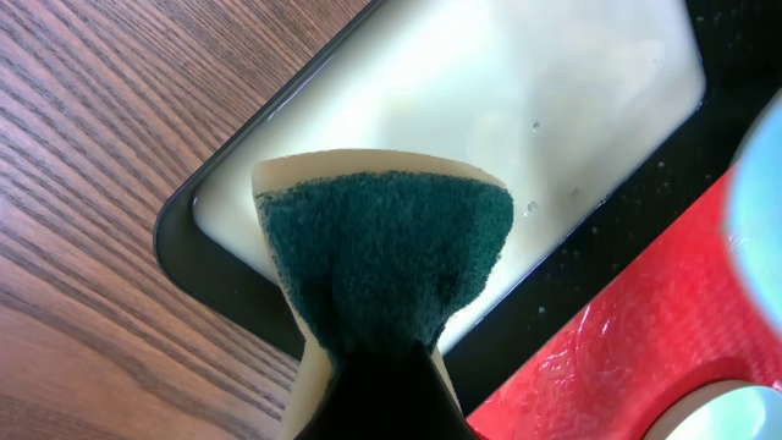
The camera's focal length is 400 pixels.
Camera-to-sponge range? -> 83 millimetres.
How wide is the sponge, so I know how far to open the claw? -> 38 millimetres.
Work out how long the sponge is. -> 54 millimetres.
